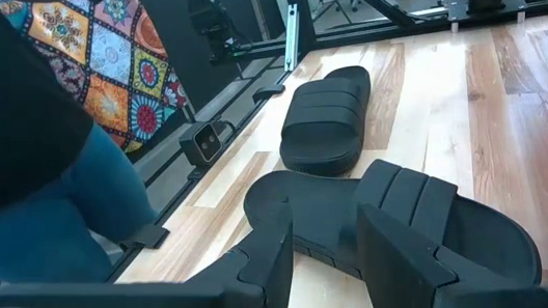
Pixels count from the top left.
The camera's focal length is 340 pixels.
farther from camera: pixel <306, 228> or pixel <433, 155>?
pixel <433, 155>
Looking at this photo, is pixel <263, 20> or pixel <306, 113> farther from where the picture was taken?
pixel <263, 20>
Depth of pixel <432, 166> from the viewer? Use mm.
336
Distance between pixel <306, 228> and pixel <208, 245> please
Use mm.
115
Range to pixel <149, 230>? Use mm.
381
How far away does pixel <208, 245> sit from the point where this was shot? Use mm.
342
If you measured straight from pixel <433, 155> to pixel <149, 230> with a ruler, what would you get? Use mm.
320
